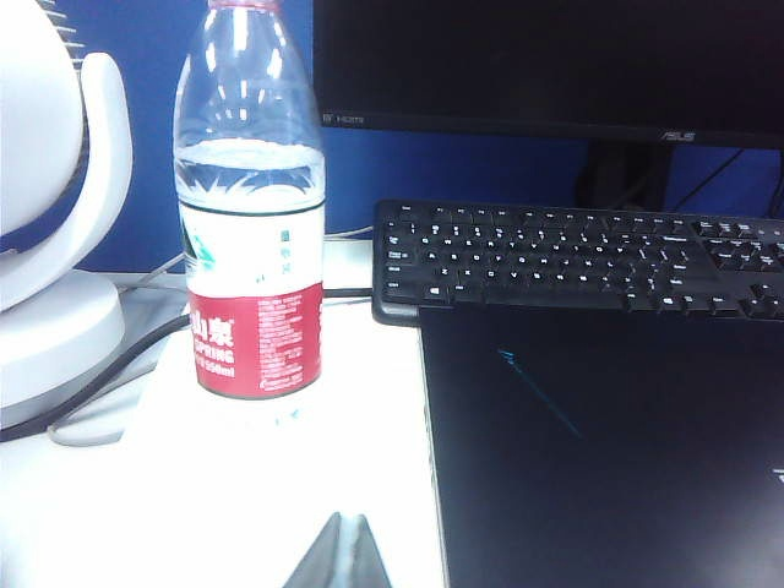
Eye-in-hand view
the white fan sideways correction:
Left 219 millimeters.
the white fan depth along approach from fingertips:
252 millimeters.
